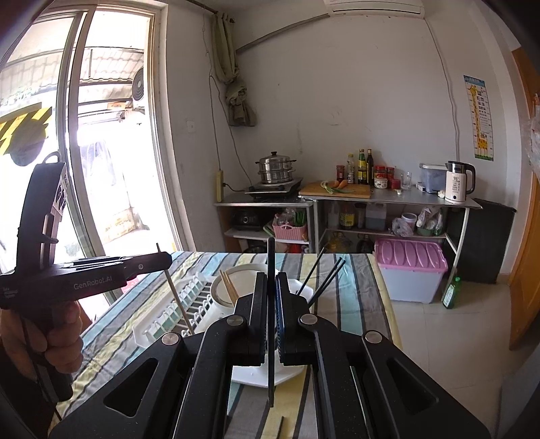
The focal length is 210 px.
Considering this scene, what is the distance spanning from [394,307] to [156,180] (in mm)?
1845

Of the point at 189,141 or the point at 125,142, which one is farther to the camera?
the point at 125,142

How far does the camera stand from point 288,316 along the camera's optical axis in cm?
8.2

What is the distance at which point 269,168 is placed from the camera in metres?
1.415

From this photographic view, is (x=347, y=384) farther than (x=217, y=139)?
No

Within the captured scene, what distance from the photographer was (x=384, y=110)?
1.184m

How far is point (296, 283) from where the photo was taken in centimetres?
50.5

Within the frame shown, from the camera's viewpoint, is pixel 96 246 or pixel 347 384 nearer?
pixel 347 384

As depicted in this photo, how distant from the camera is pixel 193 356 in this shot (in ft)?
0.212

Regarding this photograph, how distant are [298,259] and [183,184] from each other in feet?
3.210

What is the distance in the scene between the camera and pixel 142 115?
1.954 meters

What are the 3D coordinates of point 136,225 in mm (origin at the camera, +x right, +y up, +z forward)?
(-2524, 22, 3421)

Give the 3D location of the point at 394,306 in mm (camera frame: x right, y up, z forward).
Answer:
(863, -545, 1160)

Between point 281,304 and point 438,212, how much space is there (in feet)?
5.236

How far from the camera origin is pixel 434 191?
1.041 metres

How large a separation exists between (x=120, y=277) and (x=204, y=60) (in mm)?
1719

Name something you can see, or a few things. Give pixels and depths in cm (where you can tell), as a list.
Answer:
- green bottle [452,292]
- pink-lidded bin [410,270]: 103.8 cm
- black chopsticks [328,282]
- black chopstick [271,257]

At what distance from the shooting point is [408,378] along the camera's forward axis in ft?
0.143
